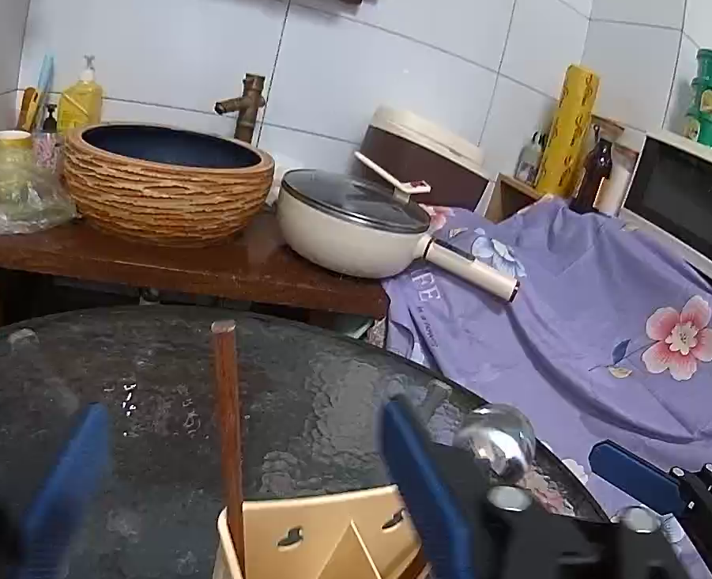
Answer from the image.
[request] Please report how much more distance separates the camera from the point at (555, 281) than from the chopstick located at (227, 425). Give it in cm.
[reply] The gap is 81.5 centimeters.
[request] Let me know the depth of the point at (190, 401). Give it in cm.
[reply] Roughly 45.3 centimeters from the viewpoint.
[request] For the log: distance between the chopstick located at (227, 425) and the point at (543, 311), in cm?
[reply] That's roughly 79.2 centimeters.
